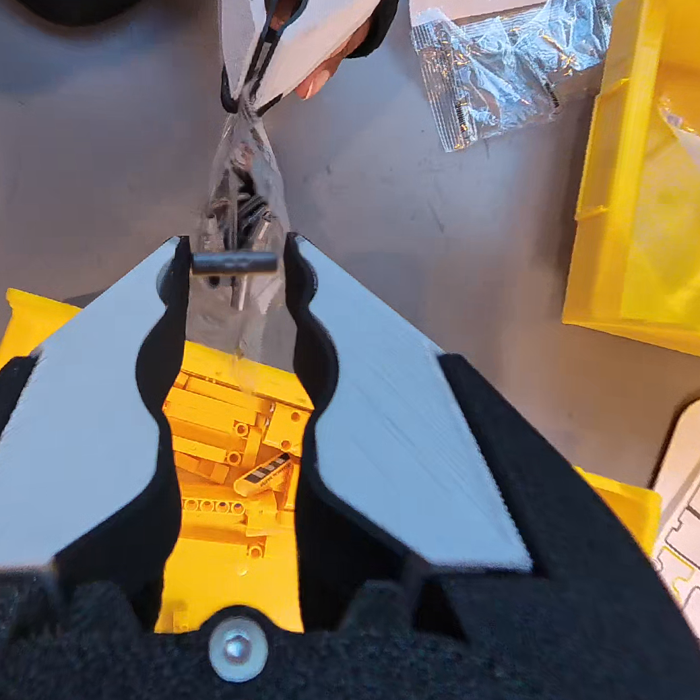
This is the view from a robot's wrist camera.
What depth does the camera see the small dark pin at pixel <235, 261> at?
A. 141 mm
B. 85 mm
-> A
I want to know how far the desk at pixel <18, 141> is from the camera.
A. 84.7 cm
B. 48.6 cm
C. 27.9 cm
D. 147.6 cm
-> C
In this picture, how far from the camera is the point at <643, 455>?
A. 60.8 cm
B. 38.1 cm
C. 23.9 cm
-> B
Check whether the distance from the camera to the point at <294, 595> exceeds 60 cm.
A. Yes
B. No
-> B
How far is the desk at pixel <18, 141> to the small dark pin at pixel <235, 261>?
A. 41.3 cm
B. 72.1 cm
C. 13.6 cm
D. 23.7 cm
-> D
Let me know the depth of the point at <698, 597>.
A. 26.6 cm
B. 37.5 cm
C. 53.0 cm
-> B
